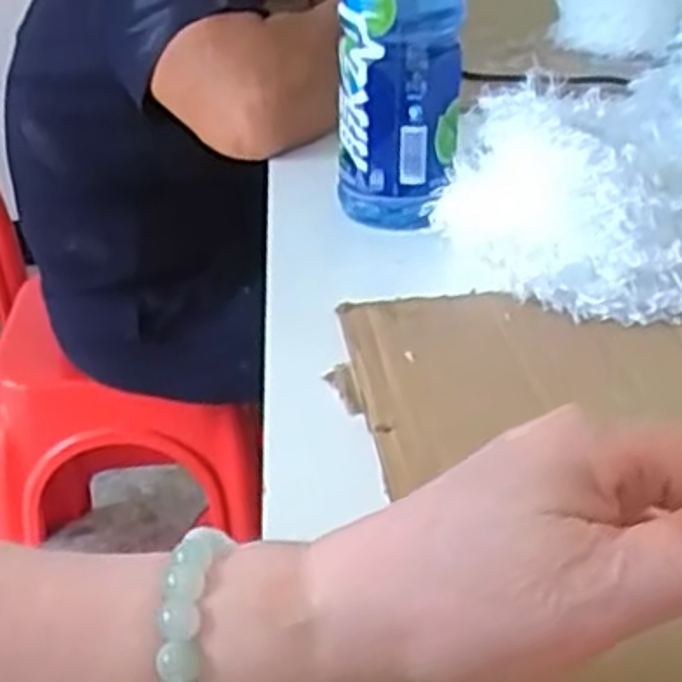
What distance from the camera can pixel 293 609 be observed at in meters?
0.24

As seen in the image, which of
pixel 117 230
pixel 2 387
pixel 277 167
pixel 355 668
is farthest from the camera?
pixel 2 387

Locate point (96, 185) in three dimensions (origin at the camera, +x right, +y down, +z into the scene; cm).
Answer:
(-22.0, -14.0, 92.5)

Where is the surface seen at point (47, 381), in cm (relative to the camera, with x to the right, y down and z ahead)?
(-32.6, 4.5, 115.0)

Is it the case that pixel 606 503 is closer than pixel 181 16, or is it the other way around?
pixel 606 503

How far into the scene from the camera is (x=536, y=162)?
52.5 centimetres

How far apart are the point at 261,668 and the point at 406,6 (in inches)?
16.66

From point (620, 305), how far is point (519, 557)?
1.005 feet

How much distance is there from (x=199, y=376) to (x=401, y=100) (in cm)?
48.7

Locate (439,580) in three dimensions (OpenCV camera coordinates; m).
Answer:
(0.022, 0.054, 0.236)

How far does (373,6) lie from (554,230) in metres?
0.17

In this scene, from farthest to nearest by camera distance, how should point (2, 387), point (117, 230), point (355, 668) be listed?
point (2, 387) > point (117, 230) > point (355, 668)

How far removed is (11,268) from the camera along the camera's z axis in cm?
205.1

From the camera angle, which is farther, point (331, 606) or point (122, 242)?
point (122, 242)

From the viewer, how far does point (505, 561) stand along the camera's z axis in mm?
234

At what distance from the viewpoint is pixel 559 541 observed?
0.764 ft

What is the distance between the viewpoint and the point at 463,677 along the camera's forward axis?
23.8cm

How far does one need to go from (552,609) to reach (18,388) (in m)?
1.00

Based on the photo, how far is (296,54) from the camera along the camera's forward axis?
737mm

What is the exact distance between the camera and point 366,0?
580mm

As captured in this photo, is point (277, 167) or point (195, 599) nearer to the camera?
point (195, 599)

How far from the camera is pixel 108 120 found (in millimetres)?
880

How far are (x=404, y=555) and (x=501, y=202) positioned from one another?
34.4 centimetres
